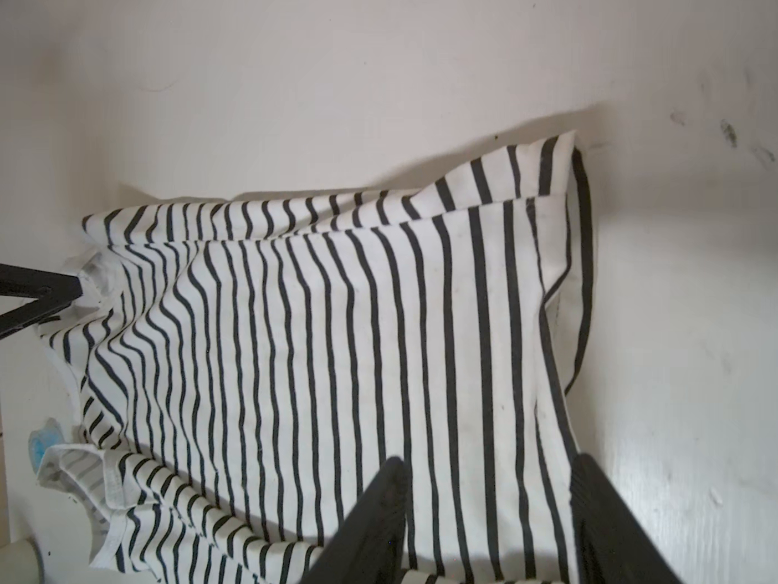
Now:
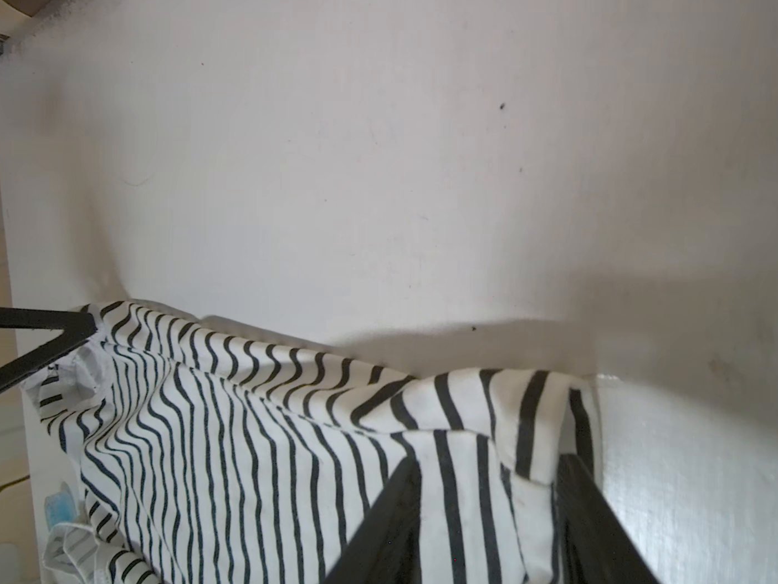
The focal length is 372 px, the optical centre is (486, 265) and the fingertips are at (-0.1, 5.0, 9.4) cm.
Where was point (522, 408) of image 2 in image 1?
[543, 149]
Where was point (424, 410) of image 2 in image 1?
[461, 189]
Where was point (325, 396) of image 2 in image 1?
[373, 202]
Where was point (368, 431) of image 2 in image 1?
[413, 218]
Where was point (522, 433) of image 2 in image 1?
[543, 167]
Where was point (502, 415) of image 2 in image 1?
[527, 160]
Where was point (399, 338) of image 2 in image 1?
[431, 162]
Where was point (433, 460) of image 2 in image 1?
[466, 235]
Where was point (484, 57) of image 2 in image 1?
out of view
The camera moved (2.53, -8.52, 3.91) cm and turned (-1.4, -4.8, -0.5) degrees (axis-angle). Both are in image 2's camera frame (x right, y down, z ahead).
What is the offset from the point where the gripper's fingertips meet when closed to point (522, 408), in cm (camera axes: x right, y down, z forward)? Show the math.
Match in image 1: (543, 149)
Lens distortion: small
With the camera's turn undone = (543, 149) rotated by (1.4, 4.8, 0.5) degrees = (577, 138)
Disparity in y = 138 - 408 = -270 px
Pixels from centre = 138 - 265 = -127 px
Depth = (focal length · move down - pixels from centre · move ahead) / disparity = (372 · (-8.52) - (-127) · 3.91) / (-270) = (-3169.44 - (-496.57)) / (-270) = -2672.87 / (-270) = 9.9 cm
Right of the camera ≈ 1.0 cm
Down from the camera ≈ 3.6 cm
From the fingertips = (right, down, depth) - fingertips = (1.0, 3.6, 9.9) - (-0.1, 5.0, 9.4) = (1.1, -1.4, 0.5) cm
Would closing now pinch that exact spot? maybe
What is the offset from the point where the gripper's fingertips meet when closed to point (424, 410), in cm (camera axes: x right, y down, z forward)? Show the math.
Match in image 1: (461, 189)
Lens distortion: small
With the camera's turn undone = (461, 189) rotated by (1.4, 4.8, 0.5) degrees = (493, 180)
Disparity in y = 180 - 410 = -230 px
Pixels from centre = 180 - 265 = -85 px
Depth = (focal length · move down - pixels from centre · move ahead) / disparity = (372 · (-8.52) - (-85) · 3.91) / (-230) = (-3169.44 - (-332.35)) / (-230) = -2837.09 / (-230) = 12.3 cm
Right of the camera ≈ -2.1 cm
Down from the camera ≈ 4.5 cm
From the fingertips = (right, down, depth) - fingertips = (-2.1, 4.5, 12.3) - (-0.1, 5.0, 9.4) = (-2.0, -0.5, 2.9) cm
Would closing now pinch that exact spot? no
